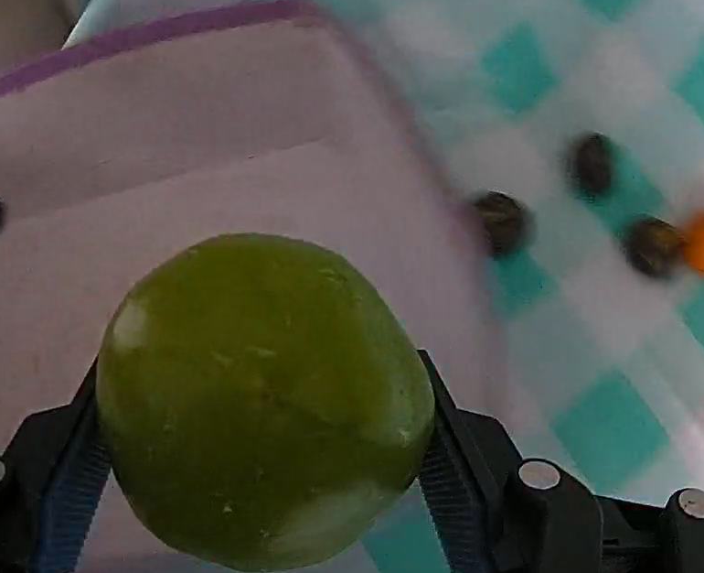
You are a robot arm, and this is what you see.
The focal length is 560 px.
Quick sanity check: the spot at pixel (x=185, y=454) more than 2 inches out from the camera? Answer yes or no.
Yes
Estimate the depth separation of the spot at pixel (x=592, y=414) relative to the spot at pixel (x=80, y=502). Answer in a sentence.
The additional distance from the camera to the spot at pixel (x=592, y=414), beyond the spot at pixel (x=80, y=502), is 8.5 inches.
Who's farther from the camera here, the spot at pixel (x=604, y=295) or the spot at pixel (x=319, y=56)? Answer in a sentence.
Comparing the spot at pixel (x=319, y=56) and the spot at pixel (x=604, y=295), the more distant object is the spot at pixel (x=604, y=295).
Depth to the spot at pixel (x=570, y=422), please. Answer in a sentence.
Measured from the camera, the spot at pixel (x=570, y=422) is 11.6 inches away.
